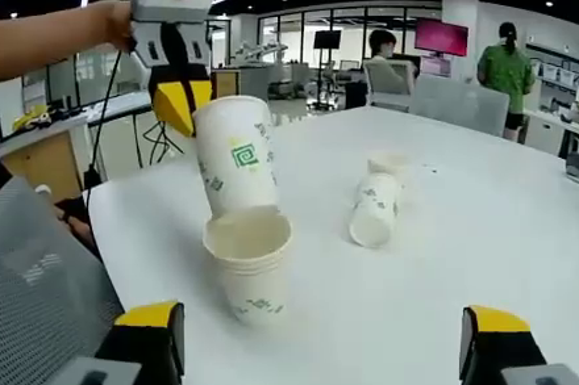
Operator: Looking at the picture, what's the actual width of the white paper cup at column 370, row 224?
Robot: about 5.4 centimetres
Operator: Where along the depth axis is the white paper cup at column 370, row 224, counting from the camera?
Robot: about 33.6 centimetres
